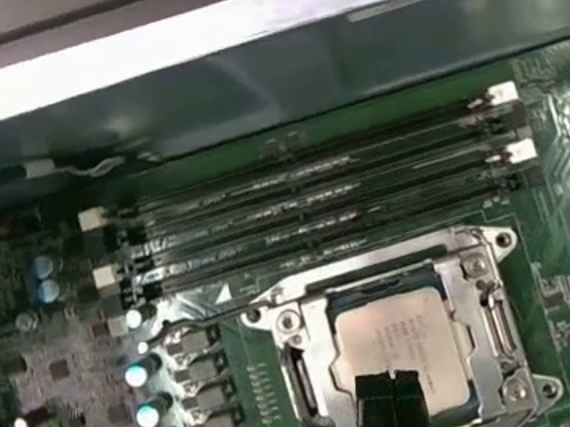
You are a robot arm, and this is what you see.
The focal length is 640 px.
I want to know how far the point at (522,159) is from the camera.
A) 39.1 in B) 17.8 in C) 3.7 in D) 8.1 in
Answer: D) 8.1 in
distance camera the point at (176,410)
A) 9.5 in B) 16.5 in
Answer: A) 9.5 in
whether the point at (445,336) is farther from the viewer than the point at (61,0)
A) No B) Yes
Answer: B) Yes
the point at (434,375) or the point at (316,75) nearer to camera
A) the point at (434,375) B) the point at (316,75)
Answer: B) the point at (316,75)
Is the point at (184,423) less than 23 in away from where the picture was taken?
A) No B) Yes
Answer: B) Yes
